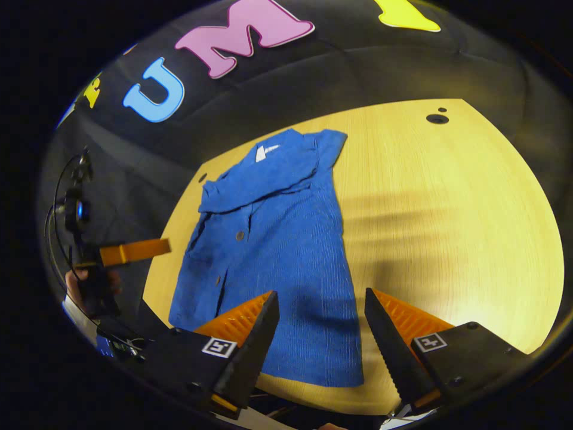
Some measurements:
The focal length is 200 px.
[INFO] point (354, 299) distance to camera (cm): 19.8
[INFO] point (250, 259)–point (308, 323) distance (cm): 15.7
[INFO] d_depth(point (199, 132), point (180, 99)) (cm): 16.8
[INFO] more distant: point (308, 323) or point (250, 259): point (250, 259)
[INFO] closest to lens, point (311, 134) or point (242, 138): point (311, 134)
